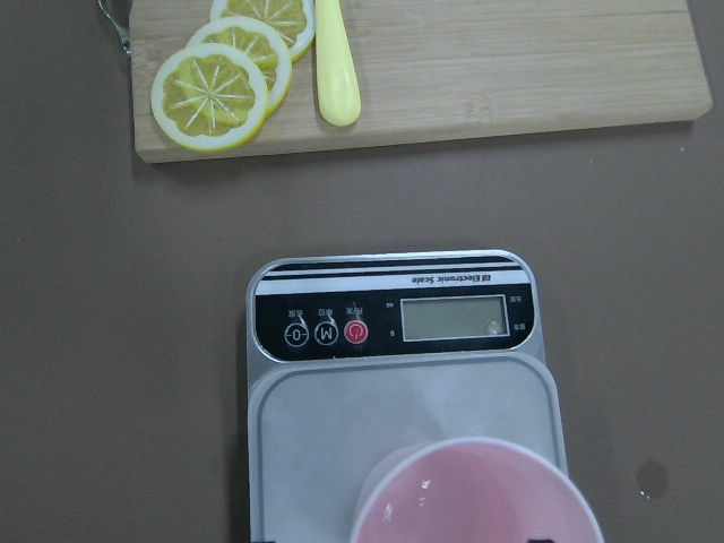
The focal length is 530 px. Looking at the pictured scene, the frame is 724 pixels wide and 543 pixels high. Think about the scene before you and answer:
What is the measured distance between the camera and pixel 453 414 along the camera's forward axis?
240 mm

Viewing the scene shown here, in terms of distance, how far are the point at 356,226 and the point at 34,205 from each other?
170mm

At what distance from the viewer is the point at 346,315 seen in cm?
25.9

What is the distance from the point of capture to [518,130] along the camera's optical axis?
302 millimetres

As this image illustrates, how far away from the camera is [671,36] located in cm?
31.3

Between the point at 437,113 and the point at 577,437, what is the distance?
0.190 metres

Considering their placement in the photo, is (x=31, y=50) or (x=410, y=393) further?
(x=31, y=50)

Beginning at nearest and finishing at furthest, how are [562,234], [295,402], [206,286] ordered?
[295,402], [206,286], [562,234]

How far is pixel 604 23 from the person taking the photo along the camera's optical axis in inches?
12.21

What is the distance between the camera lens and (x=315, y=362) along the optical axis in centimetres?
24.8

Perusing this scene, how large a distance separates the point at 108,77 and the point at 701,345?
14.39 inches

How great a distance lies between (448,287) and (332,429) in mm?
90

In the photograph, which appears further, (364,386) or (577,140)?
(577,140)

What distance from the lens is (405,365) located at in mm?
243

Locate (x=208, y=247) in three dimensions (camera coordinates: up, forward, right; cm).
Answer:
(1.5, 28.0, -8.2)

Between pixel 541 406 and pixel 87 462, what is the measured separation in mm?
219

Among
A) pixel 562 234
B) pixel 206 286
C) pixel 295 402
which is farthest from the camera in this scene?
pixel 562 234

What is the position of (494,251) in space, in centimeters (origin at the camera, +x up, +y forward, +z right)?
(1.2, 27.2, 6.8)

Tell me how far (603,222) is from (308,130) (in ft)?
0.578

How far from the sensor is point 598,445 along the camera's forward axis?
0.280m

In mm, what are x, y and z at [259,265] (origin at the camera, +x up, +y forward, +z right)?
(5, 281, -55)

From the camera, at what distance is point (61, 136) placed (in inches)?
11.19

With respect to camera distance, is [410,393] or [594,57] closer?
[410,393]
